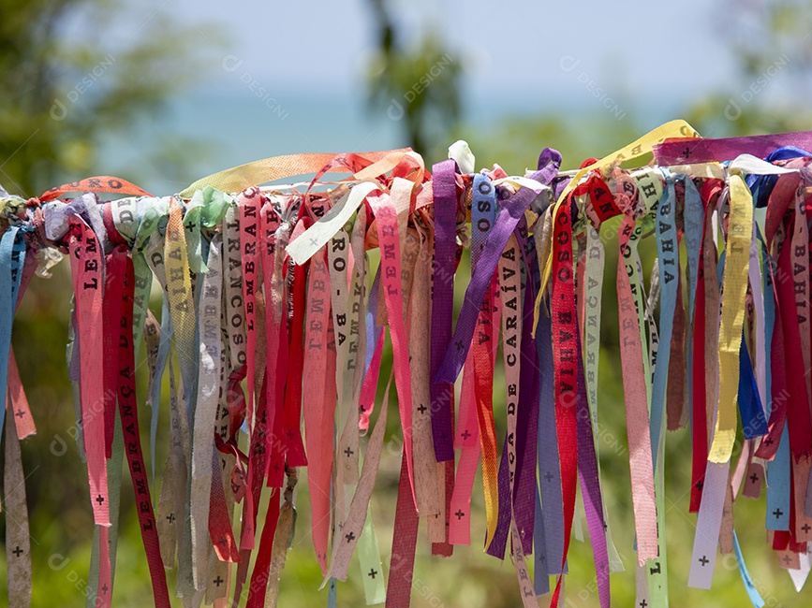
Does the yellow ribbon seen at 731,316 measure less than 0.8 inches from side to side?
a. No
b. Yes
b. Yes
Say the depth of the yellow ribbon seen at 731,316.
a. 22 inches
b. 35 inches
a. 22 inches
